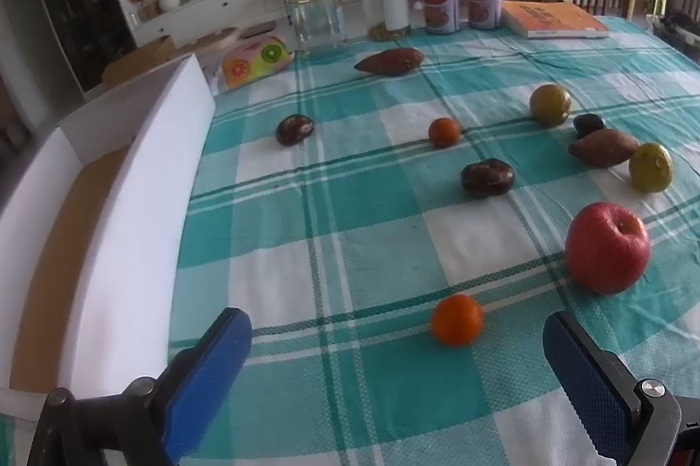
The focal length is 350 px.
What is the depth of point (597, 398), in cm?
7.0
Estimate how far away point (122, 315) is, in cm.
18.5
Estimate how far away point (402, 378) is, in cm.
21.5
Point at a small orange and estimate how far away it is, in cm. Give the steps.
Location: (455, 319)
Edges: (432, 313), (483, 326)
Size in pixels = √((483 - 432)² + (326 - 313)²) = 53 px
Physical size ≈ 3.4 cm
Depth = focal length × physical size / size in pixels = 350 × 3.4 / 53 = 22.5 cm
